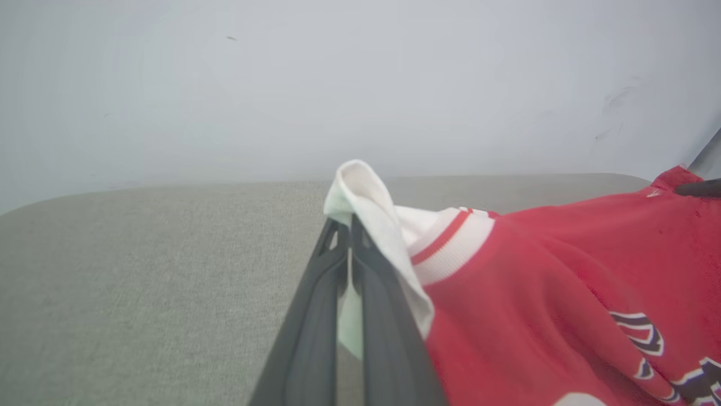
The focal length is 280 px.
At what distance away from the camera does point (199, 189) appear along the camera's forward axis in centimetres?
36.4

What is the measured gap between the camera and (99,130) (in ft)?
1.429

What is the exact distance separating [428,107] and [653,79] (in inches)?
22.48

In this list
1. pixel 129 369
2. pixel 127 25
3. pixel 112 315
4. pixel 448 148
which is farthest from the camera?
pixel 448 148

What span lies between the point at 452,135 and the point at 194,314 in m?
0.536

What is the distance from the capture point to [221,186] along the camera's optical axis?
372 mm

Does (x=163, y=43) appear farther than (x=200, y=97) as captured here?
No

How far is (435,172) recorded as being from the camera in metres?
0.626

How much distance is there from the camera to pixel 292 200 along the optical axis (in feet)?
1.148

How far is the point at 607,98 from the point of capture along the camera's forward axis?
2.013ft

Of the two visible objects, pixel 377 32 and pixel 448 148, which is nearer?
pixel 377 32

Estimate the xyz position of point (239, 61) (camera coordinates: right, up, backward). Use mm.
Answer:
(-185, 206, -422)

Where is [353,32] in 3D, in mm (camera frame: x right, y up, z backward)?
(-9, 254, -432)

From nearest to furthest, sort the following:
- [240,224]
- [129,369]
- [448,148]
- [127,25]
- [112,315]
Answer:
[129,369] < [112,315] < [240,224] < [127,25] < [448,148]

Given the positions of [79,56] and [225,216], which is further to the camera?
[79,56]

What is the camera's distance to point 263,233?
0.954 feet

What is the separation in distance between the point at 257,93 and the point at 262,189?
0.182 metres

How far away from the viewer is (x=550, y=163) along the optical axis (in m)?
0.692

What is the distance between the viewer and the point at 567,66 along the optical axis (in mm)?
546

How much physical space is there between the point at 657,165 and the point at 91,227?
50.96 inches

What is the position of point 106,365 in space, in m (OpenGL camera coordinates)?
(-0.168, -0.114, -0.173)

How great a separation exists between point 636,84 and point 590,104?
0.125 meters

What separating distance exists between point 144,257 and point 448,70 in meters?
0.522
